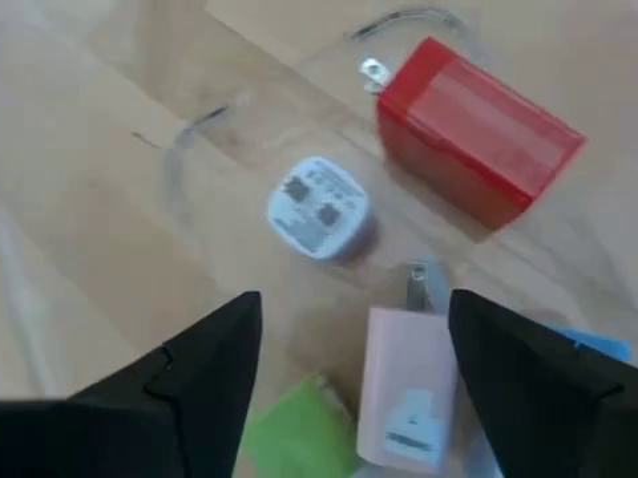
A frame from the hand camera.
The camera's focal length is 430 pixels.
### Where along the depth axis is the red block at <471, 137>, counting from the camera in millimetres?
About 123 mm from the camera.

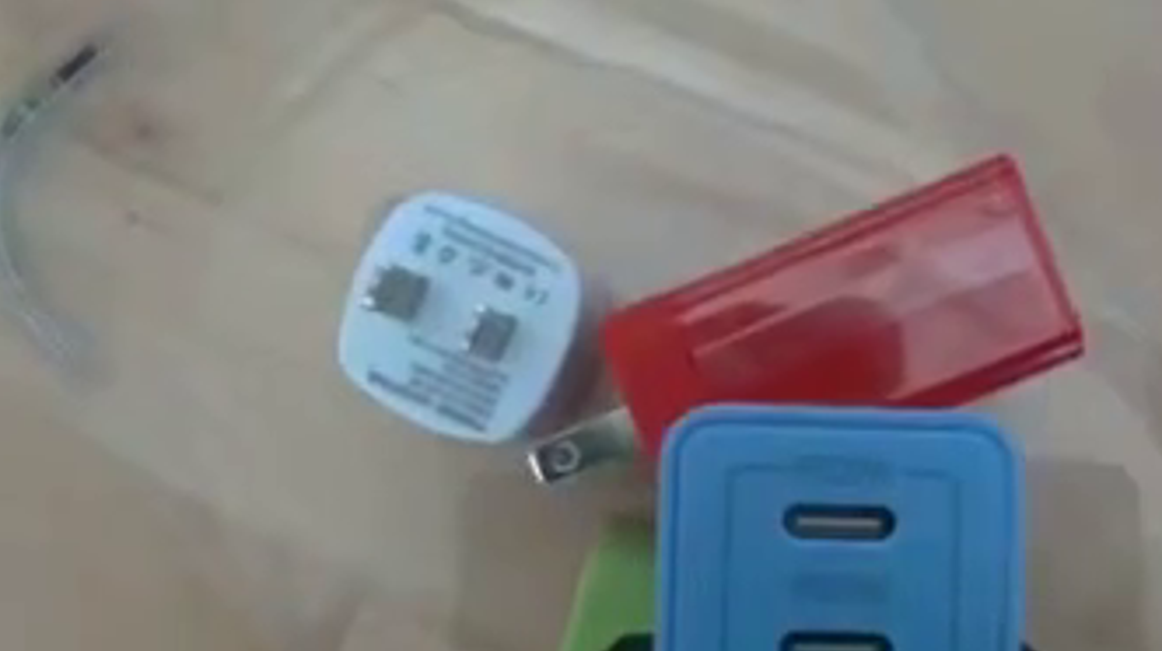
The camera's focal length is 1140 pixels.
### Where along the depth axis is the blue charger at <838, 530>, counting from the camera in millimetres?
About 86 mm from the camera.

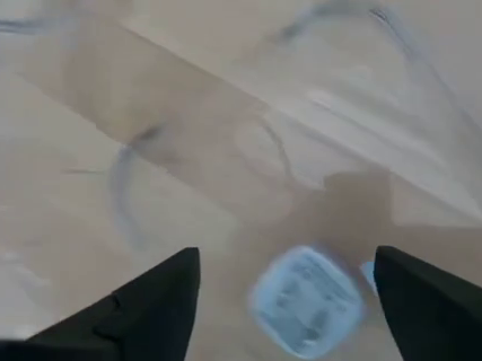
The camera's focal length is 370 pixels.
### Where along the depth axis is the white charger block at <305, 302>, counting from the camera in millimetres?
About 112 mm from the camera.

